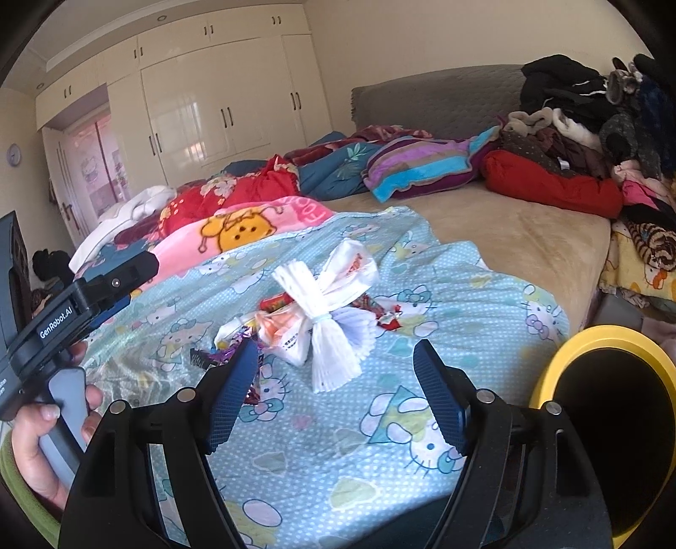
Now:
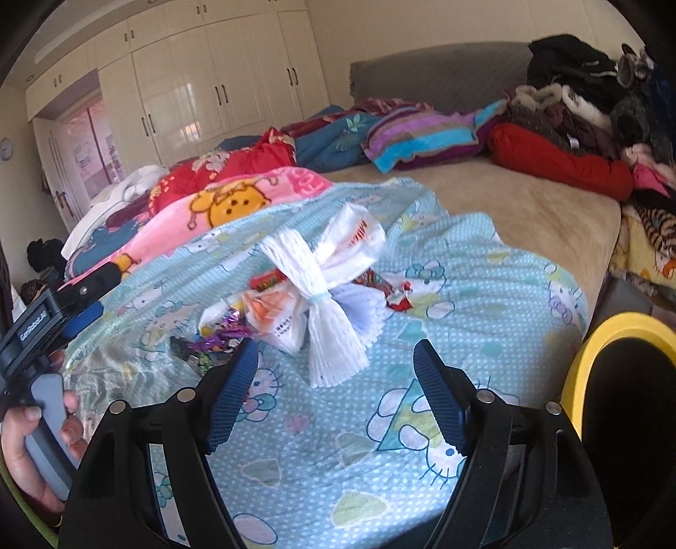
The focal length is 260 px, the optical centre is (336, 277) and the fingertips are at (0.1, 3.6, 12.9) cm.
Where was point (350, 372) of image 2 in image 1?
[346, 379]
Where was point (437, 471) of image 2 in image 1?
[419, 462]
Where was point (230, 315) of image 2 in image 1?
[243, 332]
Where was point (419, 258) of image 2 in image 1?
[409, 284]
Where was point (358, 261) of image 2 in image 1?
[354, 288]
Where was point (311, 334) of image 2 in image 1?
[314, 348]
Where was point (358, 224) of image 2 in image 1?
[354, 256]
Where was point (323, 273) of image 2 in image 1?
[324, 298]
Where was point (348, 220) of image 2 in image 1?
[346, 253]
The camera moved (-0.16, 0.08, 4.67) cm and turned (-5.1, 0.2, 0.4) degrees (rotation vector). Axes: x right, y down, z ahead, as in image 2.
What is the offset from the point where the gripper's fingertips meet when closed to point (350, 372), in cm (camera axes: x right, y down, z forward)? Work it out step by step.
Match in image 1: (346, 379)
Lens distortion: too large to triangulate
Depth by eye ≈ 18.6 cm
Right of the camera ≈ 1.1 cm
Down from the camera ≈ 7.2 cm
From the fingertips = (right, down, depth) - fingertips = (1.1, 7.2, 18.6) - (0.1, 3.6, 12.9) = (1.0, 3.6, 5.7) cm
Would closing now pinch that exact spot? no
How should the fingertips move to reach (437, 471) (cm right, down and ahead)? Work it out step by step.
Match in image 1: (419, 462)
Lens distortion: too large to triangulate
Depth by eye ≈ 13.8 cm
Right of the camera ≈ 7.3 cm
Down from the camera ≈ 14.0 cm
From the fingertips = (right, down, depth) - fingertips = (7.3, 14.0, 13.8) - (0.1, 3.6, 12.9) = (7.2, 10.4, 0.9) cm
Would closing now pinch that exact spot? no
